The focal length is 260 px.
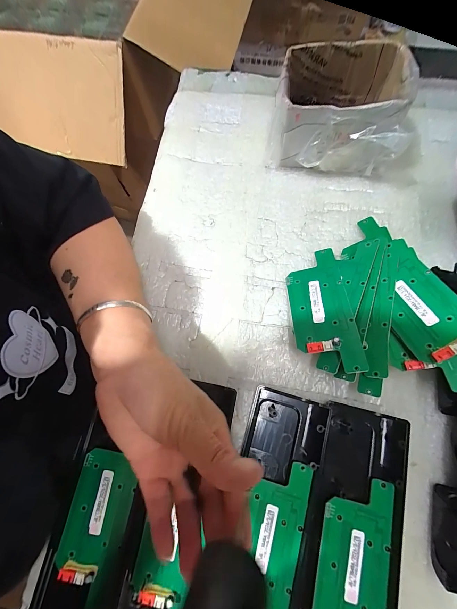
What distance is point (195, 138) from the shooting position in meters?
0.342

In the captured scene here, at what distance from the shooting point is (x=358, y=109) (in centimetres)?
25.5

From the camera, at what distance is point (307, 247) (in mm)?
297

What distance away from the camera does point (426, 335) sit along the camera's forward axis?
0.729 feet

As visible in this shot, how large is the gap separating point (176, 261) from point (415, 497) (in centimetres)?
32.0

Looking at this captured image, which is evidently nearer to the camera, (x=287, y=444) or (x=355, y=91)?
(x=287, y=444)

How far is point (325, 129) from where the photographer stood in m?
0.274

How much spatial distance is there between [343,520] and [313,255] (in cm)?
24.8

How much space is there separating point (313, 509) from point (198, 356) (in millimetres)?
167

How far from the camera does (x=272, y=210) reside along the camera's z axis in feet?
1.018

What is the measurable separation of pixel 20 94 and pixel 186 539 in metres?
0.971

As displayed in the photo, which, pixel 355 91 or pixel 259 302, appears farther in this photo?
pixel 355 91

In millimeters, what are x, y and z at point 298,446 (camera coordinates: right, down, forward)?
(65, 131, 240)

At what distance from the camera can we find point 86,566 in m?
0.216

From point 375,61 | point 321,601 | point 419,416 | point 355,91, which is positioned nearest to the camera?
point 321,601

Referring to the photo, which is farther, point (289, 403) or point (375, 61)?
point (375, 61)

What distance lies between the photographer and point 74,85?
0.586m

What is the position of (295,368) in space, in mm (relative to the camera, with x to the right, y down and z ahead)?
(67, 65, 261)

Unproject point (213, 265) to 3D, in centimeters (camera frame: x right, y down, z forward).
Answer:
(-1.7, -4.5, 29.6)

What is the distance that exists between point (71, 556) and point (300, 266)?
13.35 inches

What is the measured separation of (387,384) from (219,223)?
248 mm

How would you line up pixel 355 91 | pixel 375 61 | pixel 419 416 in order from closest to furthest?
pixel 419 416 < pixel 375 61 < pixel 355 91

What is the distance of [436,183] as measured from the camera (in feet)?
1.017
